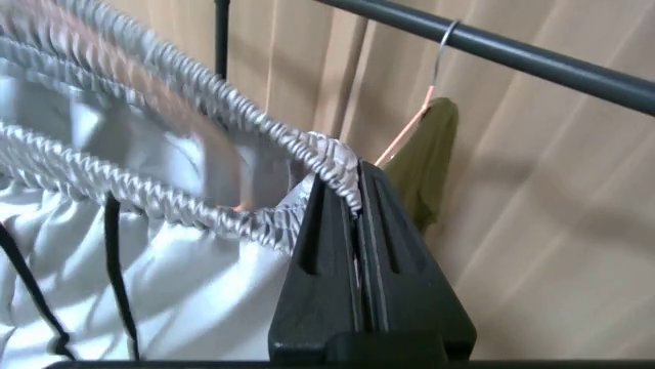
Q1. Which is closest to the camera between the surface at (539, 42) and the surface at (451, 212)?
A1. The nearer to the camera, of the surface at (539, 42) and the surface at (451, 212), is the surface at (539, 42).

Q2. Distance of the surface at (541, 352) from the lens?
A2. Along the camera's viewing axis, the surface at (541, 352) is 70.7 centimeters out.

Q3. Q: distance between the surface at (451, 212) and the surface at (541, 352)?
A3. The distance of the surface at (451, 212) from the surface at (541, 352) is about 39.5 centimeters.

